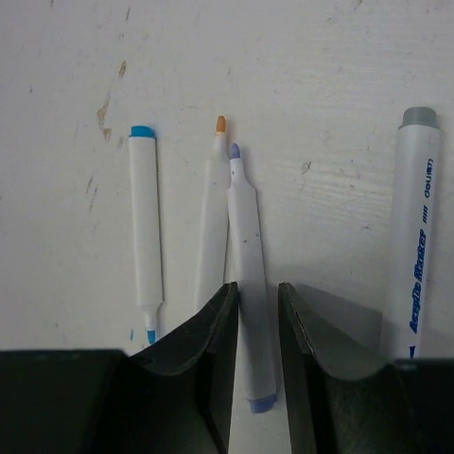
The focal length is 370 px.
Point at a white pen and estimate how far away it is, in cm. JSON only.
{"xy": [143, 144], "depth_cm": 19.1}
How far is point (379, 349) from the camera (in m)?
0.13
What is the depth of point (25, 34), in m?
0.28
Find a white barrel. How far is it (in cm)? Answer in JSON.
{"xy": [418, 136], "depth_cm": 11.8}
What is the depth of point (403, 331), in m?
0.12
